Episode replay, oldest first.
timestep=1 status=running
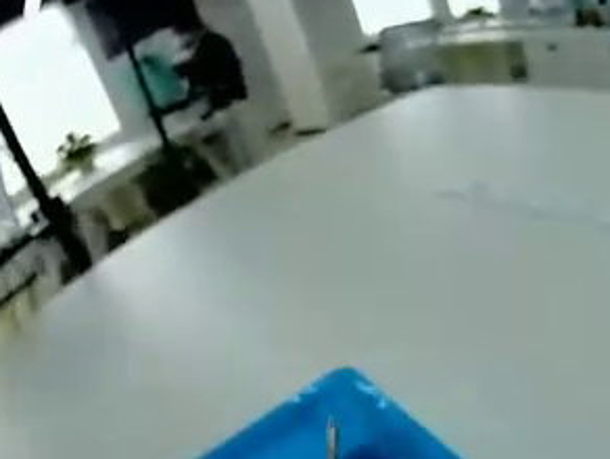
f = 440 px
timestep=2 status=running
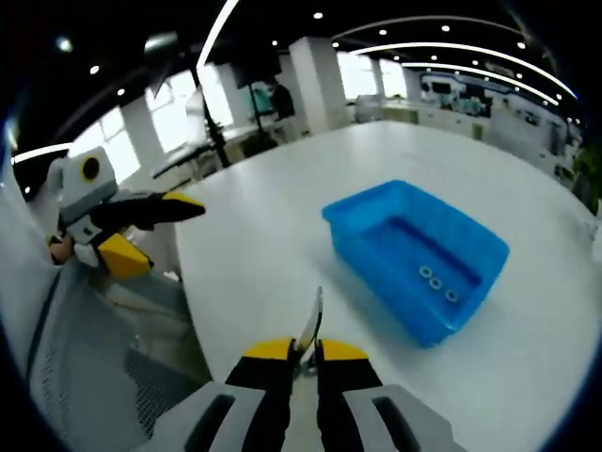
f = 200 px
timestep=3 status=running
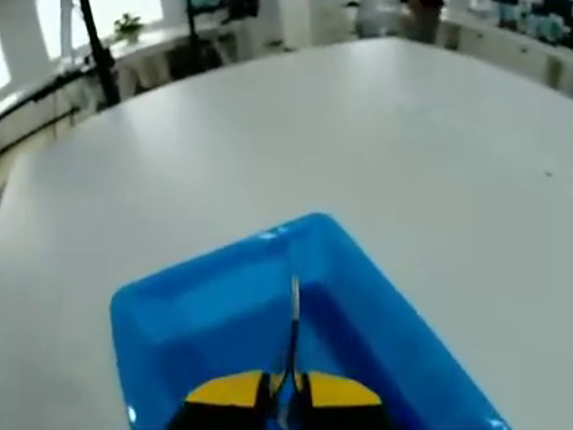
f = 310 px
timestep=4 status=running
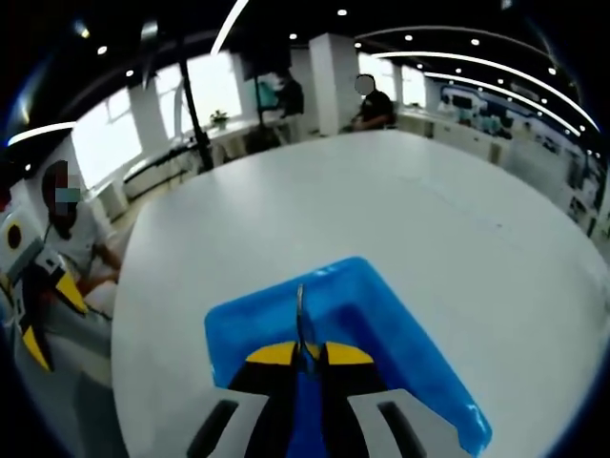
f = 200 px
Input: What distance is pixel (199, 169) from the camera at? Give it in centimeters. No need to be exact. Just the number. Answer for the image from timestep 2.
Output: 179
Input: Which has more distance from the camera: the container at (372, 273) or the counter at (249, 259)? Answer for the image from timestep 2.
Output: counter
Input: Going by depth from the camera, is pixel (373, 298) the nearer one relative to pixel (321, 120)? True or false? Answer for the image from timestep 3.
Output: True.
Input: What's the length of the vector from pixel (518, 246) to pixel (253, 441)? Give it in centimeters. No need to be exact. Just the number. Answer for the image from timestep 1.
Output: 27
